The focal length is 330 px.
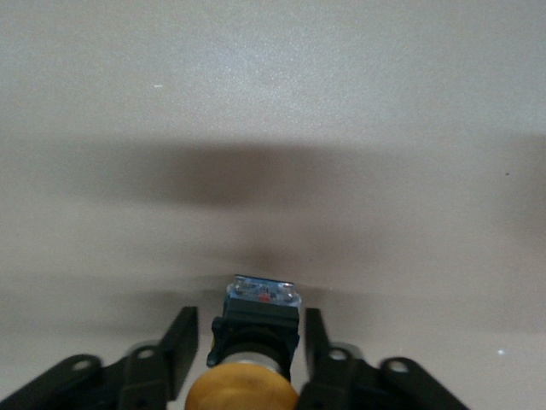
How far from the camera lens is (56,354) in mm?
182

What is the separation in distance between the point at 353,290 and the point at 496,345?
94 mm

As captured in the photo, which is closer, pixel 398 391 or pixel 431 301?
pixel 398 391

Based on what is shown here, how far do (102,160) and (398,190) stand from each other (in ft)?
0.482

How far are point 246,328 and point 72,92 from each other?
13.2 cm

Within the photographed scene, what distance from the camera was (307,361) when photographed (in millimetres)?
139

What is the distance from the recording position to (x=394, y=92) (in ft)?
0.511

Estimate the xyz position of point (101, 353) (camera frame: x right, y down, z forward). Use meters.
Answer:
(-0.097, 0.082, 0.183)

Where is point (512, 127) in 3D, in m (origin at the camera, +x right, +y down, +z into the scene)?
(0.117, -0.039, 0.162)

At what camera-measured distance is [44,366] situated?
0.602ft

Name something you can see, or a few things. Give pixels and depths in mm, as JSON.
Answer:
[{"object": "yellow button", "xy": [257, 321], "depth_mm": 142}]

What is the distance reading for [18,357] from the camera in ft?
0.596

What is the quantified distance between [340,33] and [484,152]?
0.302 ft

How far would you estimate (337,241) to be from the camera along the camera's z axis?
17.2 cm

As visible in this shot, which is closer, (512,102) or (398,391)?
(398,391)

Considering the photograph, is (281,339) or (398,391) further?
(281,339)

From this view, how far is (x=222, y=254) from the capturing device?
17.2cm

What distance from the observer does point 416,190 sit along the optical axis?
0.167 metres
